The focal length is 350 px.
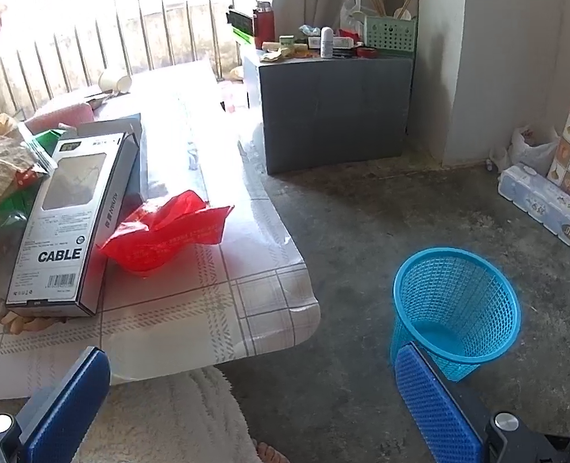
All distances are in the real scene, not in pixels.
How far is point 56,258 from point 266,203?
0.191 m

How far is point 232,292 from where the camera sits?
0.244 m

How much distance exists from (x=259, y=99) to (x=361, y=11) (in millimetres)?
503

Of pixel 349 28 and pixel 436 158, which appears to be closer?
pixel 349 28

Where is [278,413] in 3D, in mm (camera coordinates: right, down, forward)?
(-7, 349, 617)

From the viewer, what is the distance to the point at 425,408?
0.287ft

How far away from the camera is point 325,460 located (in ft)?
1.784

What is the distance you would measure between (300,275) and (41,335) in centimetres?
20.5

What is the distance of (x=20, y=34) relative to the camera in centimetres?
154.3

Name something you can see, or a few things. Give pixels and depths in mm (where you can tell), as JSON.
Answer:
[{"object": "blue mesh basket", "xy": [455, 309]}, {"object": "grey cabinet", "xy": [335, 107], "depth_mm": 1129}, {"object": "box", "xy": [70, 222], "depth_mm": 246}]

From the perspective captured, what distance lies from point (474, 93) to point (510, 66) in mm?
217

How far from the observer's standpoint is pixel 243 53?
46.93 inches

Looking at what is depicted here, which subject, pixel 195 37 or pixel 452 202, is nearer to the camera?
pixel 452 202

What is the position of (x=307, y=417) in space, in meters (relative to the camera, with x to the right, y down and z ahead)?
(0.049, 0.353, 0.610)

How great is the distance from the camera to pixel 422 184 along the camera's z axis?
1197mm

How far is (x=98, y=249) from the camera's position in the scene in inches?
9.46

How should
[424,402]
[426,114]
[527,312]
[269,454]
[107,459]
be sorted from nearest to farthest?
[424,402] < [107,459] < [269,454] < [527,312] < [426,114]

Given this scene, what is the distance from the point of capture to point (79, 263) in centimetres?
22.3
